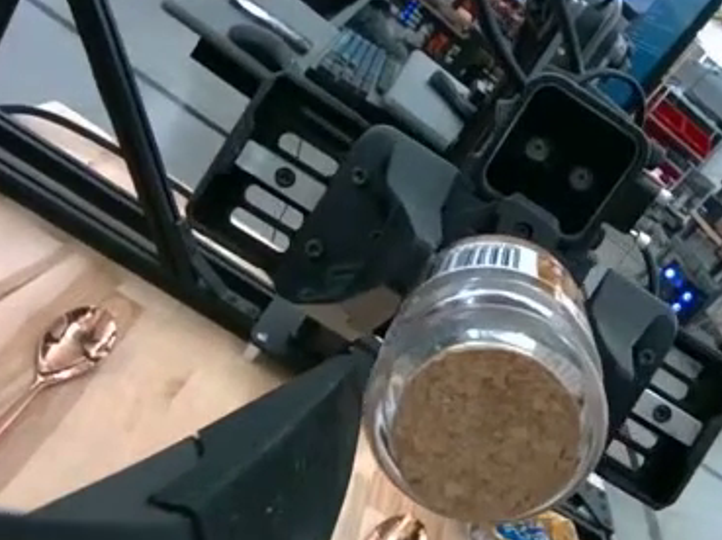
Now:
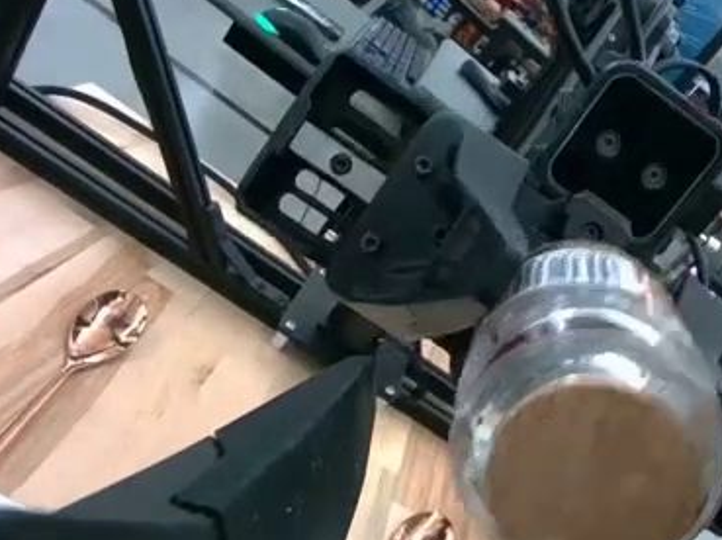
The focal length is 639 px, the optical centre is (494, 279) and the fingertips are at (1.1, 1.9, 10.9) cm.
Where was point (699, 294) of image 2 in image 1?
[619, 283]
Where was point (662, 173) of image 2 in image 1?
[588, 175]
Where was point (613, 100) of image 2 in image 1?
[538, 109]
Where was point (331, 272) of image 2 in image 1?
[278, 278]
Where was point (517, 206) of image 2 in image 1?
[447, 209]
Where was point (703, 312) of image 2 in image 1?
[621, 299]
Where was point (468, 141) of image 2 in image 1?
[399, 152]
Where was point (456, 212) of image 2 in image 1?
[386, 216]
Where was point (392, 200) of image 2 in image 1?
[332, 208]
